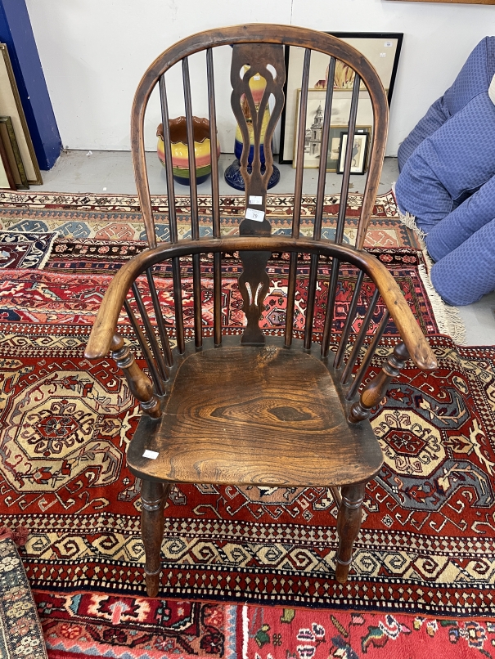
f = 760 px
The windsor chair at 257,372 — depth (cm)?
I'd estimate 153 cm.
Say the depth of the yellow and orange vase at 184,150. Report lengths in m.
2.52 m from the camera.
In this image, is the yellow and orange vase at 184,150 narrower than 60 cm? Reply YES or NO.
YES
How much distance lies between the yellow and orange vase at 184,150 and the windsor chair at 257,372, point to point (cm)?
approx 123 cm
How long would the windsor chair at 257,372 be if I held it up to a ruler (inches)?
43 in end to end.
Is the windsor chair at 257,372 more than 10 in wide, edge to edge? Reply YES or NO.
YES
